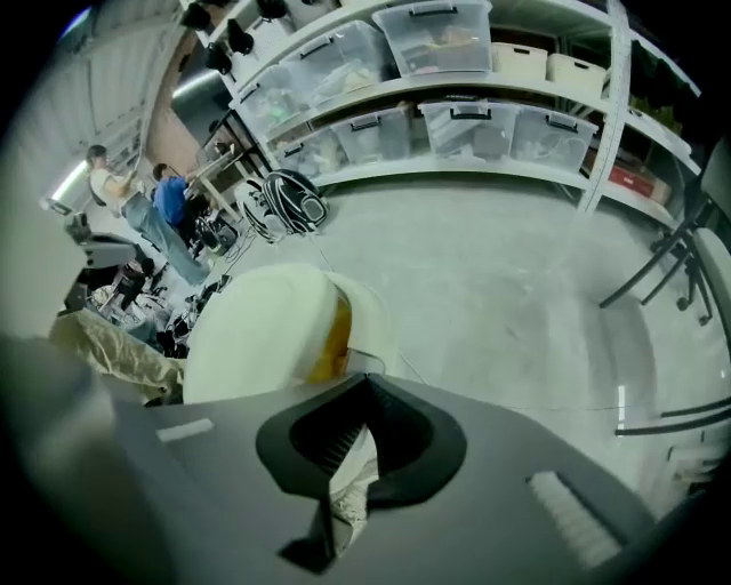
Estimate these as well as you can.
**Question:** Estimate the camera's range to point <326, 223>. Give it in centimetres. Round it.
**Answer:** 99 centimetres

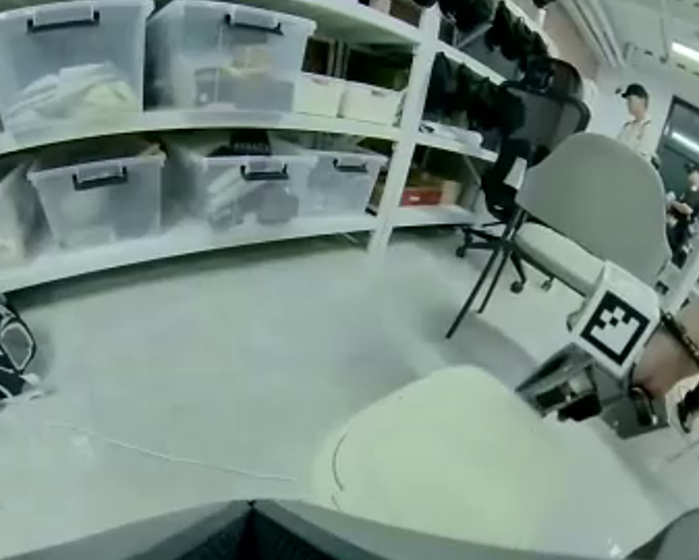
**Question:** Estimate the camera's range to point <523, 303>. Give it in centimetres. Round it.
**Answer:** 166 centimetres

